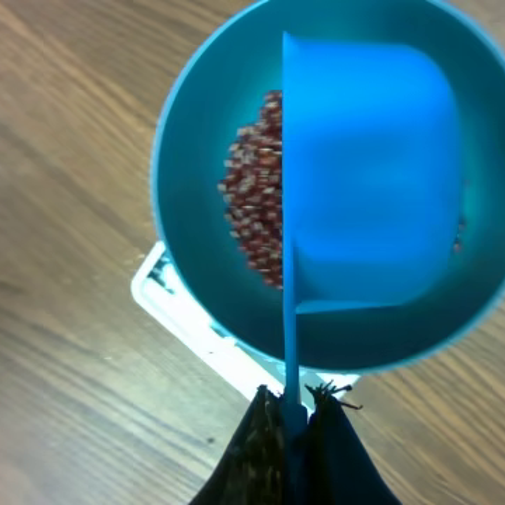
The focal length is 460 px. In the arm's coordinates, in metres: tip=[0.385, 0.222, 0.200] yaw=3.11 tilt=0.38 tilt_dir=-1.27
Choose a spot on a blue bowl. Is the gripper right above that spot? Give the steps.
Blue bowl: at (355, 341)
Where the gripper would land: (350, 280)
Gap right in the picture ~ 0.006 m
Gap up in the picture ~ -0.019 m
Picture right, in the arm's axes = (cos(yaw), sin(yaw)) = (cos(3.11), sin(3.11)) = (-1.000, 0.032)
Picture up, in the arm's axes = (-sin(yaw), cos(yaw)) = (-0.032, -1.000)
Move = gap right * picture right + gap up * picture up = 0.006 * (-1.000, 0.032) + (-0.019) * (-0.032, -1.000) = (-0.005, 0.019) m
New position = tip + move = (0.385, 0.222) + (-0.005, 0.019) = (0.380, 0.241) m
Distance to move = sqrt((-0.005)**2 + 0.019**2) = 0.01965 m
Lined up (within 0.02 m)? 0.01965 < 0.02, so yes
